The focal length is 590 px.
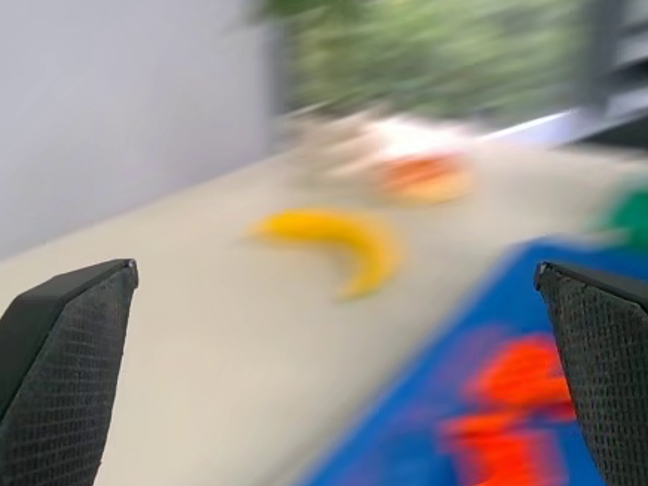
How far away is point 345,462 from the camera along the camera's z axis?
0.748ft

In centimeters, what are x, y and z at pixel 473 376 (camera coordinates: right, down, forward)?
(8.1, 7.4, 32.4)

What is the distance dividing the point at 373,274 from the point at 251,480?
21.0 centimetres

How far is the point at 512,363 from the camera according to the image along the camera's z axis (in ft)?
1.112

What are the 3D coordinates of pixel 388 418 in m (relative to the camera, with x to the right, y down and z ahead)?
(0.027, 0.075, 0.249)

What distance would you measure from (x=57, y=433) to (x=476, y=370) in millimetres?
286

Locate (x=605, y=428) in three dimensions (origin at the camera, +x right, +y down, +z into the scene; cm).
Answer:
(3.9, 2.6, 8.3)

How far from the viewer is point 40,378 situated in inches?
2.53

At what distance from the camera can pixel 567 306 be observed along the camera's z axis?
0.312 feet

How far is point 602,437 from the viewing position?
0.084 metres

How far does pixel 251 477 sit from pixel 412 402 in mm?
94

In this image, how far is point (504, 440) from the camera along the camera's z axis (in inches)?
11.41

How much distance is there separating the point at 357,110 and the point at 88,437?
0.623 m

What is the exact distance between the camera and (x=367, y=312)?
0.432 meters

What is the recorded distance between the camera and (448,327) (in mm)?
310

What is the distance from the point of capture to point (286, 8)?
0.574 m
